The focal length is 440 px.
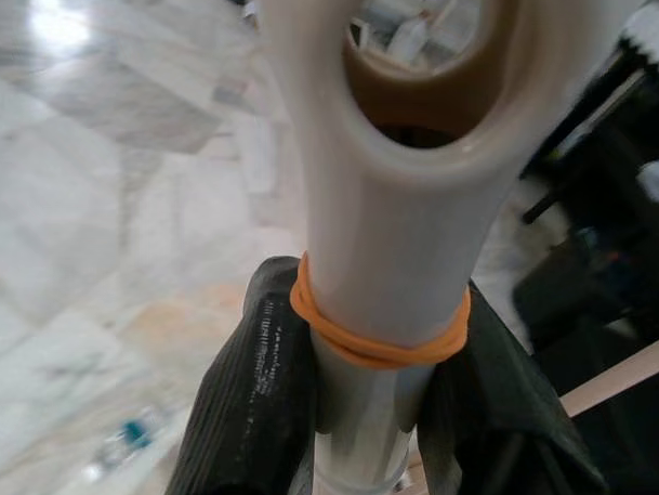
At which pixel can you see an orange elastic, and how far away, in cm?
[372,339], 5.9 cm

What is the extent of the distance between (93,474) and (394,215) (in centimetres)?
76.0

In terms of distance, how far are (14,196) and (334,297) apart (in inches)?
40.38

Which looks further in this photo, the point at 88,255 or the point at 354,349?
the point at 88,255

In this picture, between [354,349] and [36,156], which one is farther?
[36,156]

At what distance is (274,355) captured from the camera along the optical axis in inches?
2.43

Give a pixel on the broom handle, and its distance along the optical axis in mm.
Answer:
(383, 207), 58 mm

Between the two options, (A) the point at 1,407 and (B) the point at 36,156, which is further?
(B) the point at 36,156

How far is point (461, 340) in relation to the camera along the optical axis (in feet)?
0.205

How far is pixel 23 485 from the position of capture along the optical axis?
60.8 cm

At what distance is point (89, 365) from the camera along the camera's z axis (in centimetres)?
74.8

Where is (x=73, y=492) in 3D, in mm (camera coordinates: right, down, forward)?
(-366, 350, 625)

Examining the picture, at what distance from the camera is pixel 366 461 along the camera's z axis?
86 millimetres

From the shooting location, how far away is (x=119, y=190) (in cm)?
97.0

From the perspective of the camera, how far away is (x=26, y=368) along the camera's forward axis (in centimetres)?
70.5

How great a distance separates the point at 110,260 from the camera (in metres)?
0.872

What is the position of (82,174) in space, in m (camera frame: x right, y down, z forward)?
(-0.539, -0.159, 0.955)

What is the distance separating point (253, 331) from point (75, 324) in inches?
33.52

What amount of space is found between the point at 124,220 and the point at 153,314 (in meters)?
0.227
